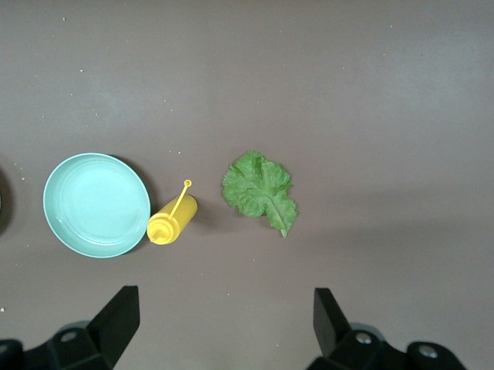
1. To guide a person at the camera from the yellow squeeze bottle seen at (167, 223) to the lettuce leaf, do I say go left or right?
right
2. Of the two ends of the x-interval covering the lettuce leaf and the yellow squeeze bottle seen at (167, 223), which, left or right, is set by the lettuce leaf?
right
